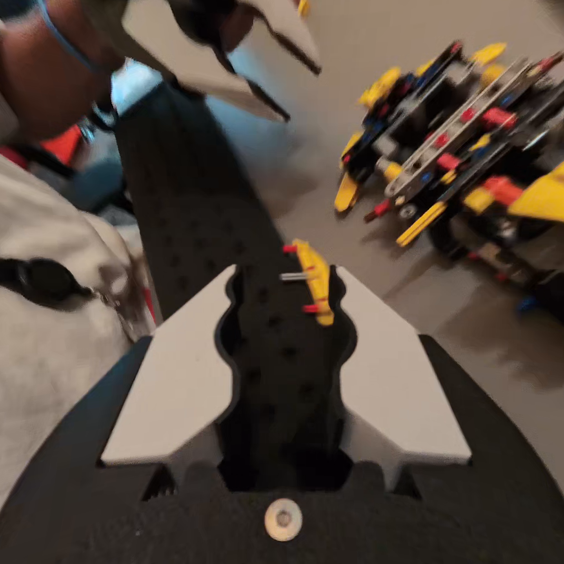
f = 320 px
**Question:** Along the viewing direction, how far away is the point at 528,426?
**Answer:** About 5 inches

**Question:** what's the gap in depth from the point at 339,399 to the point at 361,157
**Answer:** About 5 inches

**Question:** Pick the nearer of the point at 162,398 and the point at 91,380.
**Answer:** The point at 162,398

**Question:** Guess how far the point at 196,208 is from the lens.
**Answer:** About 10 inches

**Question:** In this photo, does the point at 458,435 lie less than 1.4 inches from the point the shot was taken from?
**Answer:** No

